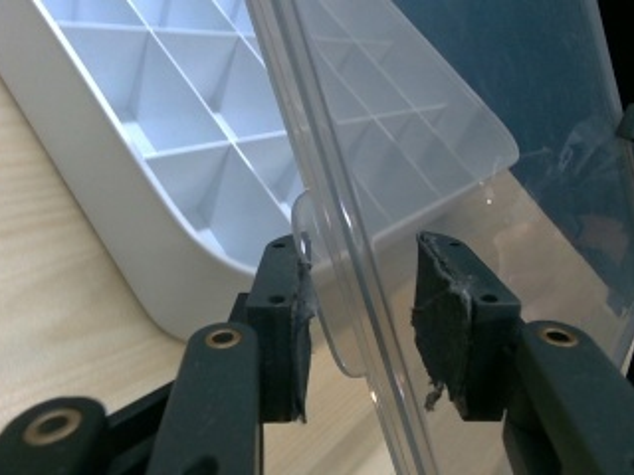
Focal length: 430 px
point column 123, row 309 depth estimate: 0.196 metres
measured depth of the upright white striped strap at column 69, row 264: Upright white striped strap not found
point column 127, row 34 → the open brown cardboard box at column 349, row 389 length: No open brown cardboard box in view
straight-line distance point column 561, row 430 to point column 518, row 92: 0.184 metres
the box at column 155, row 129 range from camera: 0.246 metres
